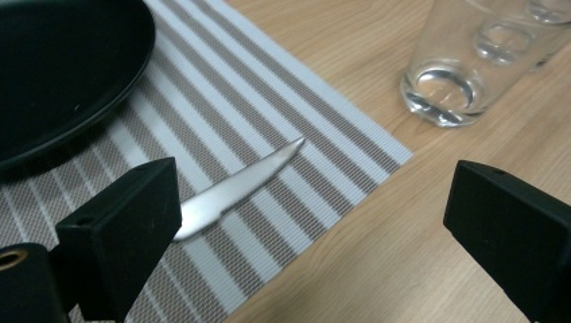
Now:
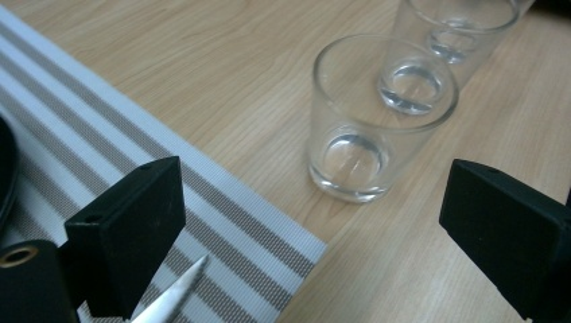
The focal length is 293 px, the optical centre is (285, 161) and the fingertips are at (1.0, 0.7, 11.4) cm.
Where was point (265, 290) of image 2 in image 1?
[354, 176]
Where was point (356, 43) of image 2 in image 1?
out of view
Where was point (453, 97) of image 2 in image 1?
out of view
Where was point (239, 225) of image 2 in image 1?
[333, 123]
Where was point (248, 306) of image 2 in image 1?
[338, 184]
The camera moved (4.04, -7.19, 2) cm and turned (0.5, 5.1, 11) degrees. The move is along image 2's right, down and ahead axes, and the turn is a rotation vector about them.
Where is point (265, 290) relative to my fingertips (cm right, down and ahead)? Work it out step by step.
Match in image 1: (354, 176)
Lens distortion: small
With the camera's turn undone = (354, 176) rotated by (-0.5, -5.1, -11) degrees = (329, 168)
Disparity in y = 168 - 290 = -122 px
Pixels from centre = 168 - 161 = 7 px
Depth = (focal length * move down - pixels from centre * move ahead) / disparity = (293 * (-7.19) - 7 * 2) / (-122) = (-2106.67 - 14) / (-122) = -2120.67 / (-122) = 17.4 cm
Right of the camera = (x - centre x) * depth / focal length = (265 - 285) * 17.4 / 293 = -1.2 cm
Down from the camera = (y - centre y) * depth / focal length = (290 - 161) * 17.4 / 293 = 7.7 cm
Offset = (right, down, depth) - fingertips = (-1.2, 7.7, 17.4) - (1.0, 0.7, 11.4) = (-2.2, 7.0, 6.0) cm
Between the fingers? no
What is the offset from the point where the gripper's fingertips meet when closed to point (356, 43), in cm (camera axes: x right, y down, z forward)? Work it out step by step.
Match in image 1: out of view, so can't triangulate
Depth by eye ≈ 17.0 cm
Right of the camera = (x - centre x) * depth / focal length = (356 - 285) * 17.0 / 293 = 4.1 cm
Down from the camera = (y - centre y) * depth / focal length = (43 - 161) * 17.0 / 293 = -6.8 cm
Offset = (right, down, depth) - fingertips = (4.1, -6.8, 17.0) - (1.0, 0.7, 11.4) = (3.1, -7.5, 5.6) cm
Between the fingers? no
